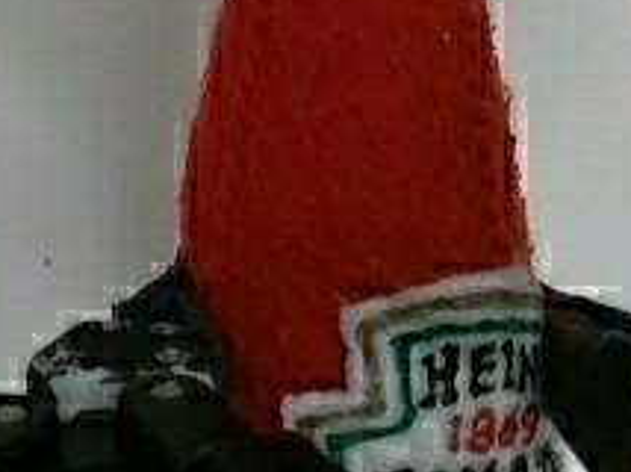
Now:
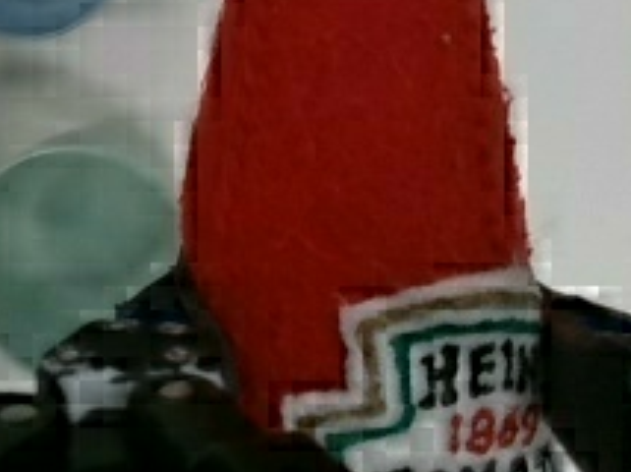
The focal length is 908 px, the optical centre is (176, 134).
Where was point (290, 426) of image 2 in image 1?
moved
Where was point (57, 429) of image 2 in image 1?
on the gripper
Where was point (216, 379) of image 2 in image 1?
on the gripper
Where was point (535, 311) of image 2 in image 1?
on the gripper
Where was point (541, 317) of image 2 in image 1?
on the gripper
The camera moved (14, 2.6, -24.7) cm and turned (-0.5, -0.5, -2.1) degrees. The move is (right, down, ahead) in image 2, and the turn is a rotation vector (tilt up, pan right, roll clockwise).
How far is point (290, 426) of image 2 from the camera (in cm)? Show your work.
In image 1: it moved, so can't triangulate
Estimated depth ≈ 13.1 cm
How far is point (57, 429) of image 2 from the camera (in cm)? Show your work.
In image 1: it moves with the camera, so can't triangulate
Estimated depth ≈ 10.2 cm
